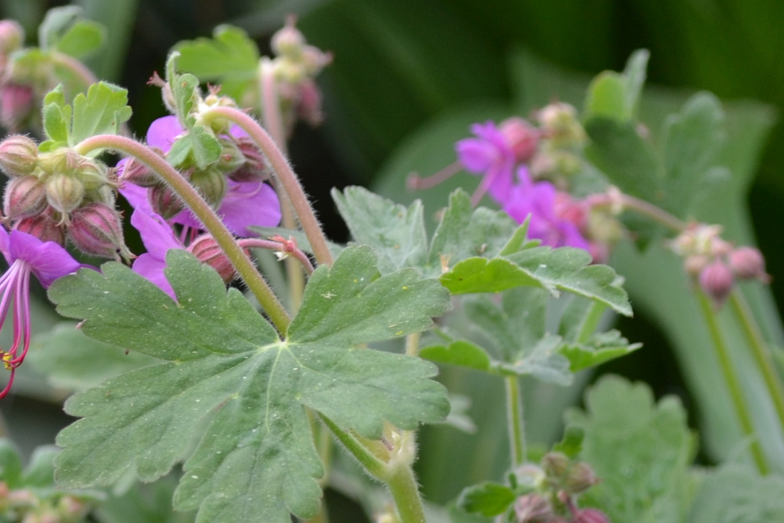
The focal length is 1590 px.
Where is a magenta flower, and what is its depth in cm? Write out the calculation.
Pixel: (9, 288)
Edge pixels: (0, 397), (21, 231)
Size in pixels = sqrt((21 - 0)**2 + (397 - 231)**2) = 167 px
True size ~ 2.8 cm
Distance = focal length * true size / size in pixels = 1590 * 2.8 / 167 = 26.7 cm
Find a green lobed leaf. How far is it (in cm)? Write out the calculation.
Pixel: (246, 387)
Edge pixels: (61, 432), (428, 364)
Size in pixels = sqrt((428 - 61)**2 + (432 - 364)**2) = 373 px
True size ~ 5.9 cm
Distance = focal length * true size / size in pixels = 1590 * 5.9 / 373 = 25.2 cm
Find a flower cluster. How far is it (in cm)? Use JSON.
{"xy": [560, 506], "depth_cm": 30.3}
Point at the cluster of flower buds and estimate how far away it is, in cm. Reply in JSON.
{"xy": [59, 197], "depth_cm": 25.0}
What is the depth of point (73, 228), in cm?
25.7
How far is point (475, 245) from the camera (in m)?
0.278
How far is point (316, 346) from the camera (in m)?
0.253
